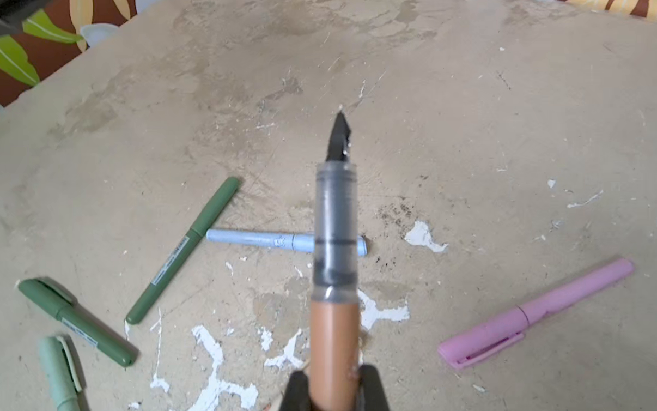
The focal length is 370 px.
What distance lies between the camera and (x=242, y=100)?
410mm

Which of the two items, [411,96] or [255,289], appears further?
[411,96]

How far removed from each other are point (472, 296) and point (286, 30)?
379 mm

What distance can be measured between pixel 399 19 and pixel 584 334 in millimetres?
361

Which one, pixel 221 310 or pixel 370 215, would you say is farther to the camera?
pixel 370 215

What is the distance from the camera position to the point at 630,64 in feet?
1.122

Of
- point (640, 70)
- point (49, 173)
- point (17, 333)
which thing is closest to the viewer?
point (17, 333)

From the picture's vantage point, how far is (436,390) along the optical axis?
0.234 meters

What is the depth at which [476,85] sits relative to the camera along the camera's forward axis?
36.0 cm

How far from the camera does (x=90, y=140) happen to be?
1.378 ft

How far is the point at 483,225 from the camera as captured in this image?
28.4cm

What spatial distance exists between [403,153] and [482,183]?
0.071 m

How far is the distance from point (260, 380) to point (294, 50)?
1.133 feet

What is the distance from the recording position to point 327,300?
9.0 cm

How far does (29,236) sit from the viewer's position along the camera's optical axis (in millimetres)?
358

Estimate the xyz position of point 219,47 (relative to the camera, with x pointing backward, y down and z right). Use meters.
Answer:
(-0.476, -0.197, -0.145)

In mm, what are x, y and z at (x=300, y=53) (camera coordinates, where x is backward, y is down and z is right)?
(-439, -174, -34)

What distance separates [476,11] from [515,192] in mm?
243

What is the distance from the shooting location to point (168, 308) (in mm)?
293

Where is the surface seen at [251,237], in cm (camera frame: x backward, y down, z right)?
(-30.2, 2.4, -6.3)

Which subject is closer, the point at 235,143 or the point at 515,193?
the point at 515,193

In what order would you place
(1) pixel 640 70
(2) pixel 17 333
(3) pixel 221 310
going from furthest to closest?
1. (1) pixel 640 70
2. (2) pixel 17 333
3. (3) pixel 221 310

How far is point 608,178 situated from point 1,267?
531mm
